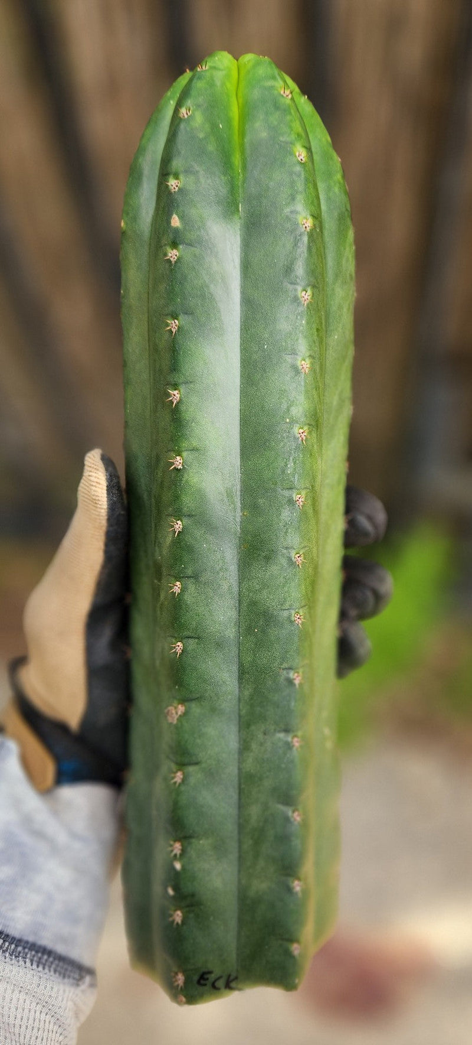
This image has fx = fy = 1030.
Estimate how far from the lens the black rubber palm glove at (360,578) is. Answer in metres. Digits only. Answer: 0.407
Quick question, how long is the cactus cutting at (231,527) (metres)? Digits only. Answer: 0.298
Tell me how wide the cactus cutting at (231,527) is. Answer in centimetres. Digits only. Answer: 6.5
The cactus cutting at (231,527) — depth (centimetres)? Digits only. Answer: 32.1
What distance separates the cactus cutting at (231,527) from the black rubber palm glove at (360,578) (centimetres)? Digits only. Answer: 10.3
